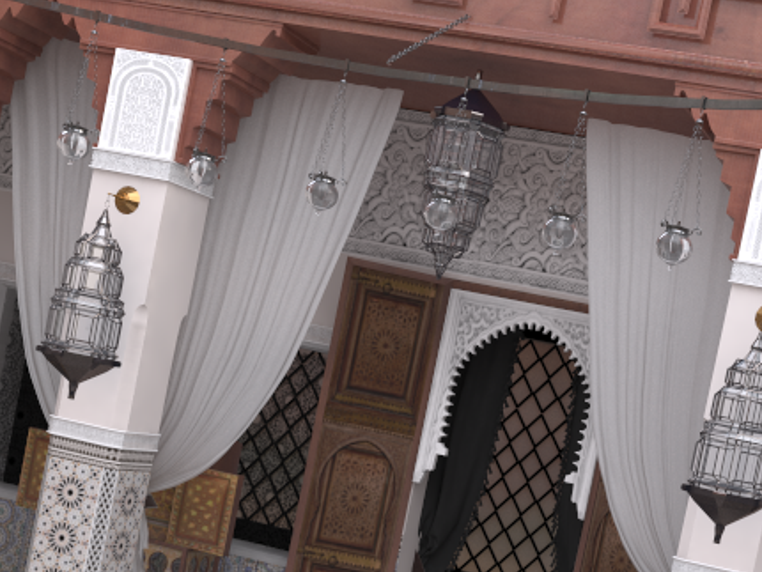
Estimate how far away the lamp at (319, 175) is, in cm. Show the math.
Opposite edges: (347, 79), (308, 202)
Real span ≈ 30.7 cm
Span in pixels = √((347 − 308)² + (202 − 79)²) = 129 px
Focal length ≈ 1570 px
Distance = focal length × real span ÷ span in pixels = 1570 × 30.7 ÷ 129 = 373.6 cm
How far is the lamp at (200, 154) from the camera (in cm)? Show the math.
Opposite edges: (223, 50), (197, 183)
Real span ≈ 32.7 cm
Span in pixels = √((223 − 197)² + (183 − 50)²) = 136 px
Distance = focal length × real span ÷ span in pixels = 1570 × 32.7 ÷ 136 = 377.5 cm
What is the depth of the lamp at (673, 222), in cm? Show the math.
Opposite edges: (704, 102), (656, 253)
Real span ≈ 34.0 cm
Span in pixels = √((704 − 656)² + (253 − 102)²) = 158 px
Distance = focal length × real span ÷ span in pixels = 1570 × 34.0 ÷ 158 = 337.8 cm
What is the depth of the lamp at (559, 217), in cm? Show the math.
Opposite edges: (588, 101), (542, 241)
Real span ≈ 33.0 cm
Span in pixels = √((588 − 542)² + (241 − 101)²) = 147 px
Distance = focal length × real span ÷ span in pixels = 1570 × 33.0 ÷ 147 = 352.4 cm
